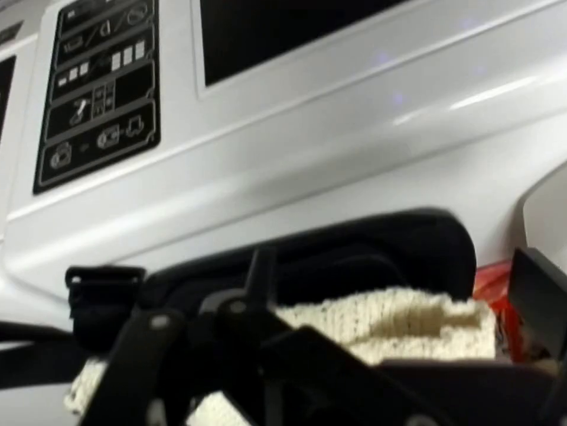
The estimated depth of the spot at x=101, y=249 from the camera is 29.8 cm.
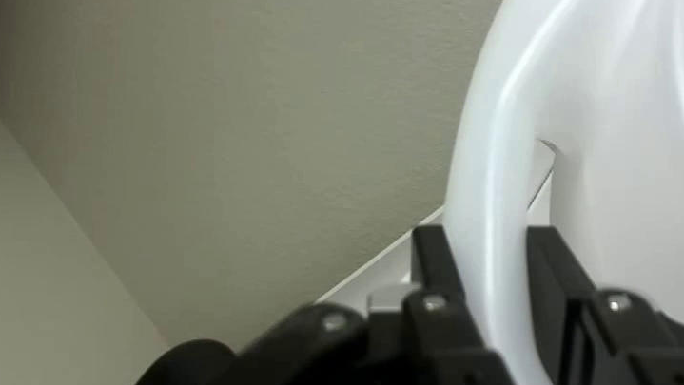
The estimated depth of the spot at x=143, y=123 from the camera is 115.4 cm.
